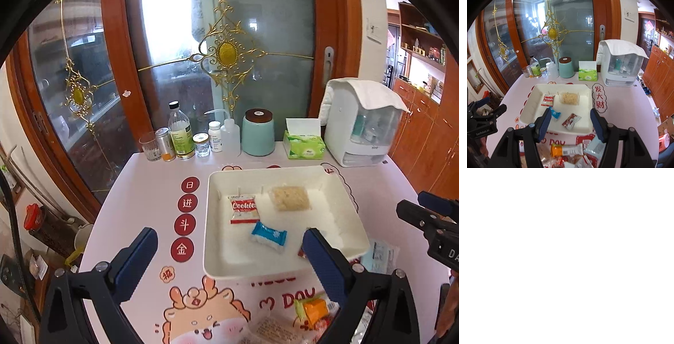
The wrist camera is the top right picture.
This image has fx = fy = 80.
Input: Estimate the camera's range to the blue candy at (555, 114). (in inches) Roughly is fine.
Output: About 15 in from the camera.
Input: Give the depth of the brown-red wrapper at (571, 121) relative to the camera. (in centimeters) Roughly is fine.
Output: About 34 cm.
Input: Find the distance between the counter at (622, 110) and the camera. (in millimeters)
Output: 362 mm, roughly.
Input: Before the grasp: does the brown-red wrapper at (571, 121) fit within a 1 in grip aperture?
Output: No
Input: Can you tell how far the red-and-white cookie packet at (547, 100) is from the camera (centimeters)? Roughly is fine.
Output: About 44 cm from the camera.
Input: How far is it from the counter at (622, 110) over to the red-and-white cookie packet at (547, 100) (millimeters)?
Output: Somewhere around 431 mm.
